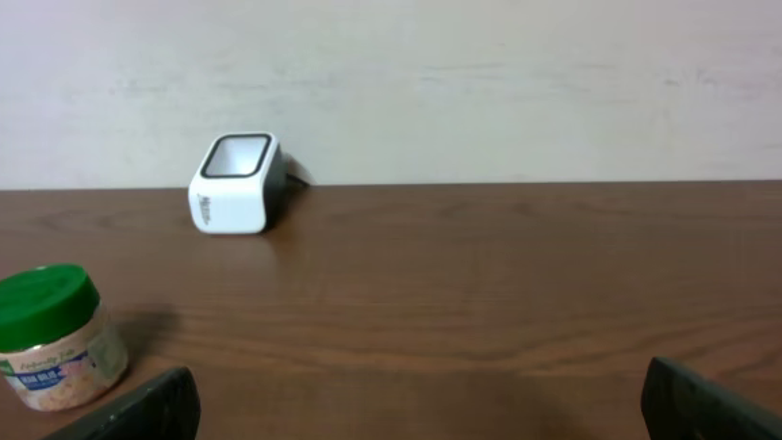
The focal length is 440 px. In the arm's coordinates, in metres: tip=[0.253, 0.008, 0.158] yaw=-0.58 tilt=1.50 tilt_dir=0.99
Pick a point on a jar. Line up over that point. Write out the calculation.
Jar: pixel (56, 349)
Spot straight below the gripper: below the image
Error right in the image: about -0.236 m
Error up in the image: about 0.143 m
Image right, in the arm's axes = (cos(yaw), sin(yaw)) = (cos(-0.58), sin(-0.58)) = (0.836, -0.548)
Image up, in the arm's axes = (-sin(yaw), cos(yaw)) = (0.548, 0.836)
Move = error right * image right + error up * image up = -0.236 * (0.836, -0.548) + 0.143 * (0.548, 0.836) = (-0.119, 0.249) m
New position = tip + move = (0.253, 0.008) + (-0.119, 0.249) = (0.134, 0.257) m
Length of the move = sqrt((-0.119)^2 + 0.249^2) = 0.276 m
Lined up before moving (within 0.02 m)? 0.276 >= 0.02, so no
